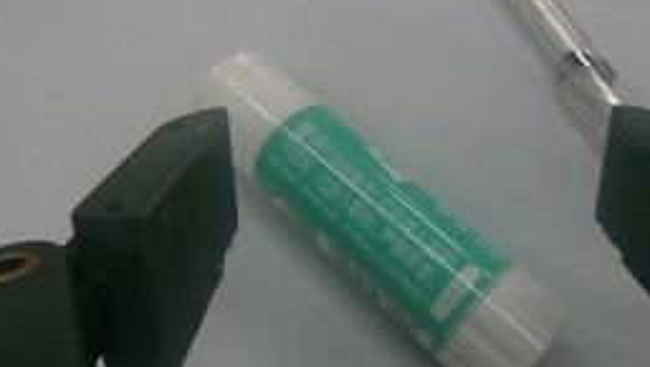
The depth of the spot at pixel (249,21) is 17.6 cm.
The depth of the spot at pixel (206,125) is 9.3 cm.
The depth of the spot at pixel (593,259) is 12.9 cm.
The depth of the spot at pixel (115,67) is 17.3 cm.
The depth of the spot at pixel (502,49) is 16.0 cm.
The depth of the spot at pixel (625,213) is 8.9 cm.
